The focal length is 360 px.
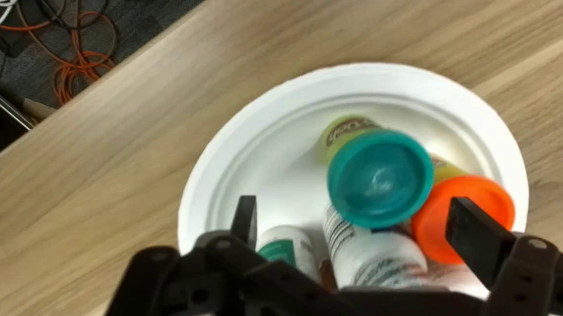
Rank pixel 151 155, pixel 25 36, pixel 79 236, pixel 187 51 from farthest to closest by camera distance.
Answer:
pixel 25 36, pixel 79 236, pixel 151 155, pixel 187 51

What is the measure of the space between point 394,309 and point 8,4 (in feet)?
4.914

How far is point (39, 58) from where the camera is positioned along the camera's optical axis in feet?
4.067

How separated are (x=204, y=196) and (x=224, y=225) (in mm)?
34

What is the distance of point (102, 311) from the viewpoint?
26.3 cm

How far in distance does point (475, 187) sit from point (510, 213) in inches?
0.95

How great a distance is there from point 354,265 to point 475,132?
0.107m

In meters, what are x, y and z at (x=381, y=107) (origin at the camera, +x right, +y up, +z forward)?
(0.057, 0.029, 0.202)

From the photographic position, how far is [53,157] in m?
0.216

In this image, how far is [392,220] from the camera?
174mm

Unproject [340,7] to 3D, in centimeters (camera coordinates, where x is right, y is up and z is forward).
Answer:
(3.1, 8.0, 18.9)

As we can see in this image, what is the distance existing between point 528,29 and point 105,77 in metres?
0.237

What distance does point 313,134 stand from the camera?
0.702ft

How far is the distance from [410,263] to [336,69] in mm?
101

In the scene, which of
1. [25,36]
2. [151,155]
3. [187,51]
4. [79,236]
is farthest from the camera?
[25,36]

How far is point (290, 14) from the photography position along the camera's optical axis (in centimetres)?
18.9

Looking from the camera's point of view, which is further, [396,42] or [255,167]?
[255,167]

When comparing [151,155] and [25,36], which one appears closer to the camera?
[151,155]

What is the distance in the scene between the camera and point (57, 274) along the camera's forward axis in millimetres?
249

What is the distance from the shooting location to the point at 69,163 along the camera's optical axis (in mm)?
218

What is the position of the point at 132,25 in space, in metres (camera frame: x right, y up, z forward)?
(-0.500, 0.448, 1.210)

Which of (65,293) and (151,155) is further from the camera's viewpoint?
(65,293)

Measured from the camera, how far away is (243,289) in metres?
0.095
